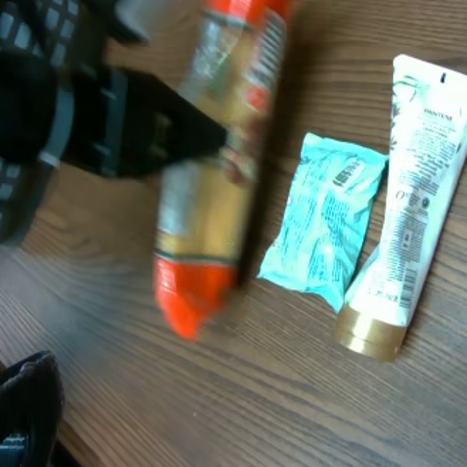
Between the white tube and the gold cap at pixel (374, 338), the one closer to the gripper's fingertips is the gold cap.
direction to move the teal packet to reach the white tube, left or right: right
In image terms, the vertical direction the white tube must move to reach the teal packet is down.
